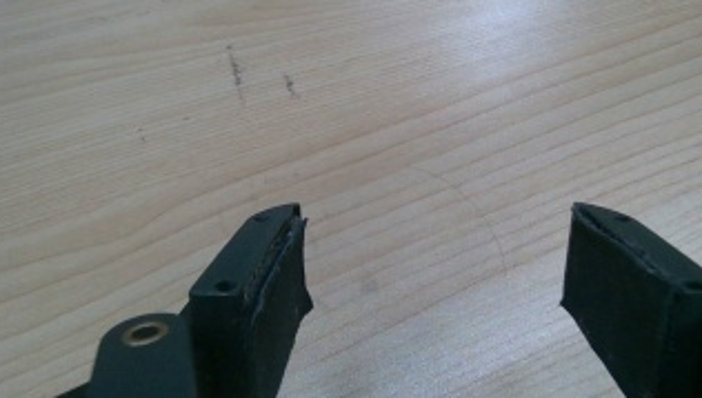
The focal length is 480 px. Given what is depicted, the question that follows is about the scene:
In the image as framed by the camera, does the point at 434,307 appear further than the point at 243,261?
Yes

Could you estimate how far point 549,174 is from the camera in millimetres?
170

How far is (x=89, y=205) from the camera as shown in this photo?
184 millimetres

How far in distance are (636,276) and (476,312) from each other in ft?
0.24

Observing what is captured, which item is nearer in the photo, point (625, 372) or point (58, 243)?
point (625, 372)

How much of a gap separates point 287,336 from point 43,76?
0.21m

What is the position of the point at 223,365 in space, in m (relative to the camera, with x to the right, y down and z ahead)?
(-0.019, 0.025, 0.072)

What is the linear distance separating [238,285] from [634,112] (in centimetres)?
17.6

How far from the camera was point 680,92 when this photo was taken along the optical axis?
18.6 cm

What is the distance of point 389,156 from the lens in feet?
0.60

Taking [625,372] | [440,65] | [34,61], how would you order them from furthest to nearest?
[34,61]
[440,65]
[625,372]

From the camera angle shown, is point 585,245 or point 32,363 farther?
point 32,363

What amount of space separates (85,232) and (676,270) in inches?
7.06

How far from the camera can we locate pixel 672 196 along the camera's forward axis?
0.16 m

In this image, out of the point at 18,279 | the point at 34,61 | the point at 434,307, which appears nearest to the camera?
the point at 434,307

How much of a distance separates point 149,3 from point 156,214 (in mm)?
137

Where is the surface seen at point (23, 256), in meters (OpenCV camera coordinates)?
(-0.113, 0.020, 0.174)

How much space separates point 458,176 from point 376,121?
4.2 cm

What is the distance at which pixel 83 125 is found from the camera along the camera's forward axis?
0.688 ft

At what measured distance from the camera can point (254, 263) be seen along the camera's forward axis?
79 mm

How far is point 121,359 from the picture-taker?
64mm

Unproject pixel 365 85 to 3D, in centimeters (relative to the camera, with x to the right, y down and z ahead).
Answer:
(0.7, -4.8, 20.6)

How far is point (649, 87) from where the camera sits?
18.9cm
